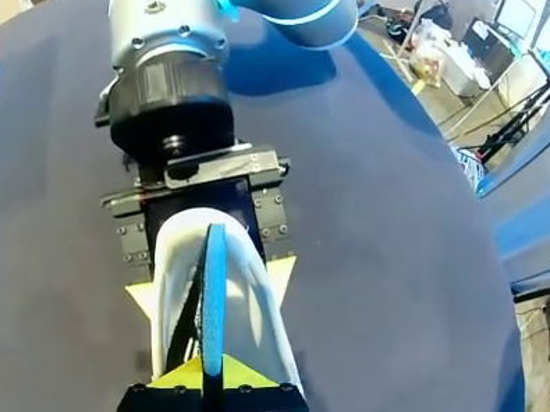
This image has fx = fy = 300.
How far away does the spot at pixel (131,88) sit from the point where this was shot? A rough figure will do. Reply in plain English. The camera depth at the spot at pixel (131,88) is 5 in.
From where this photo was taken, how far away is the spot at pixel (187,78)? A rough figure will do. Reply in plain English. Along the camera's viewing axis, the spot at pixel (187,78) is 5 in out.
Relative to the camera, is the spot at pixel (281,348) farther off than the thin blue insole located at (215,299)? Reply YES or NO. YES
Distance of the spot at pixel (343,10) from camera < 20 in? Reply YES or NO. YES
